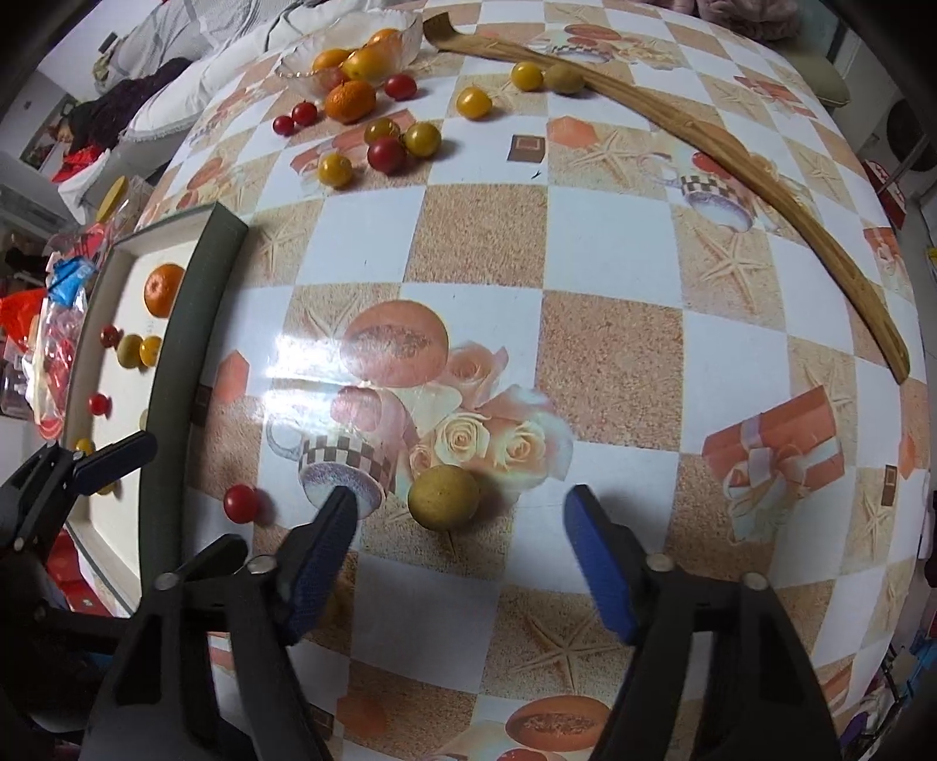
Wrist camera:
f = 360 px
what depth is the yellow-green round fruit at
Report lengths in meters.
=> 0.125 m
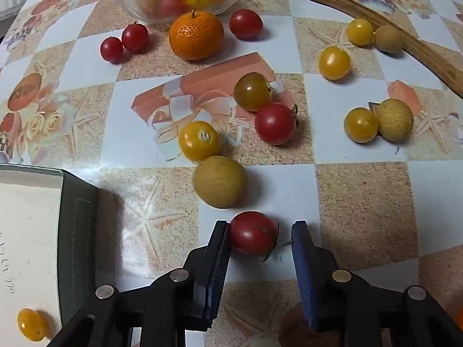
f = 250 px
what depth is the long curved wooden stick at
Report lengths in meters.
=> 0.173 m
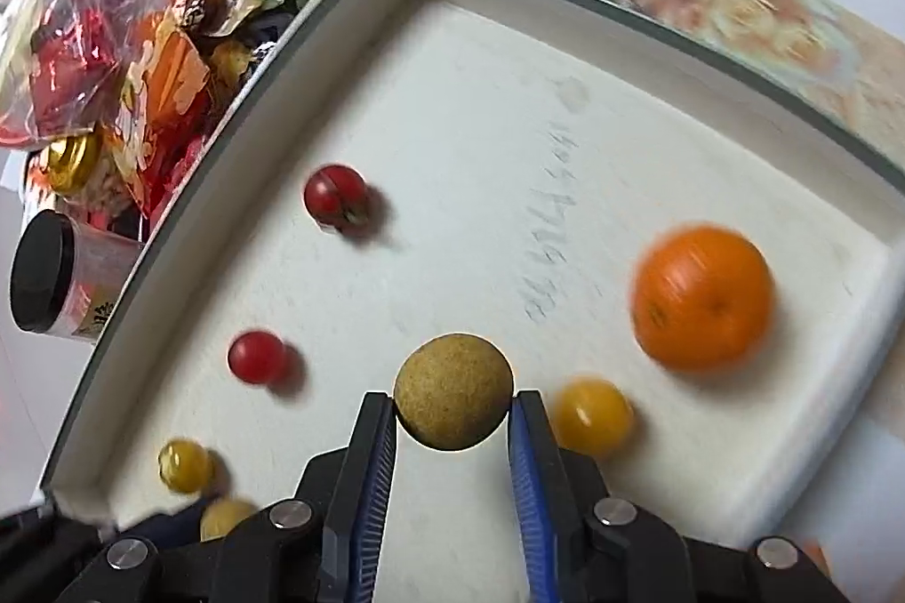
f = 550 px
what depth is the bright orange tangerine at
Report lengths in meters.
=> 0.117 m
